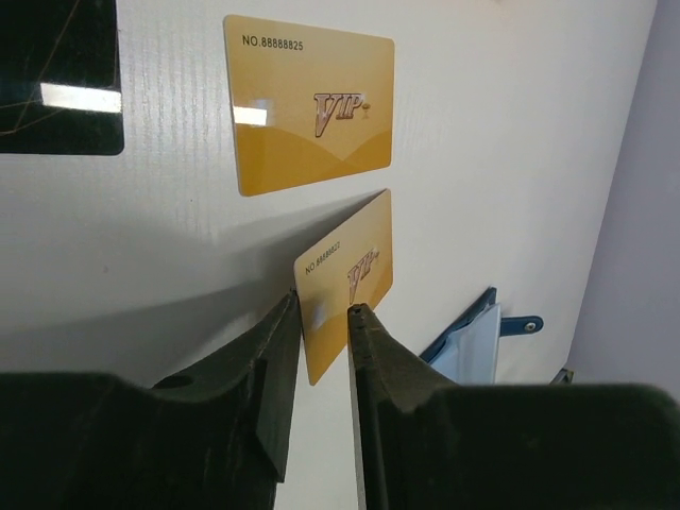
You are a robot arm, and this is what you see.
> Before the grasp: does the gold card at column 312, row 89 fit within a 0.03 meters grip aperture?
No.
> From where this photo was taken, how far away is the gold card at column 312, row 89 in m?
Around 0.149 meters.
